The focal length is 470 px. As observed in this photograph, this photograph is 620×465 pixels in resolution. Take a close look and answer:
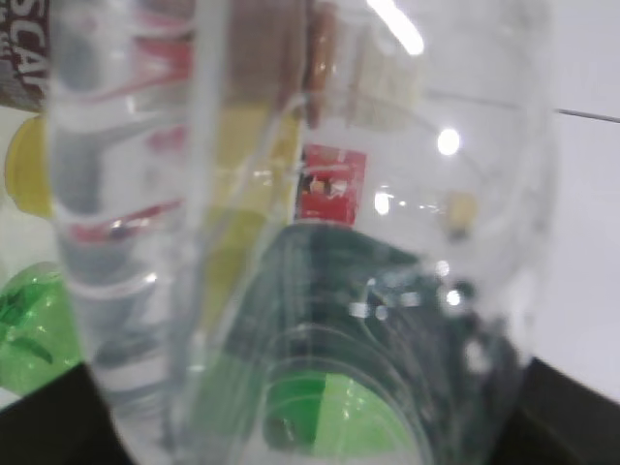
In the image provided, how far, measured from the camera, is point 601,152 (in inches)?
13.94

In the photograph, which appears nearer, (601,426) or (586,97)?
(601,426)

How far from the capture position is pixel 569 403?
68 millimetres

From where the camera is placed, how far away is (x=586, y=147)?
35.6 cm

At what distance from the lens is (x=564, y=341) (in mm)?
374

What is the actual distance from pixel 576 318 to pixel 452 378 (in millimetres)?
343

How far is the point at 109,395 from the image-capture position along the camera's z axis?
72mm

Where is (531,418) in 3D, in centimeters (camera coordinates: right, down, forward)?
(2.9, 2.7, 6.3)

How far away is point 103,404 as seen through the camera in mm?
69

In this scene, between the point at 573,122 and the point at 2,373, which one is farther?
the point at 573,122

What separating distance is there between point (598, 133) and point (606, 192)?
0.044 meters

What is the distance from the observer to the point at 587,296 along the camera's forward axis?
0.368 meters

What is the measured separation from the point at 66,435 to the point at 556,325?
0.388 meters

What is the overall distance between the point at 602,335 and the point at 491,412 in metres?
0.367

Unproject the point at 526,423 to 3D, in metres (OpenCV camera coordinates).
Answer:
(0.028, 0.027, 0.062)

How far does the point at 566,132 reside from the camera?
0.356m

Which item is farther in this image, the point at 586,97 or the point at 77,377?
the point at 586,97
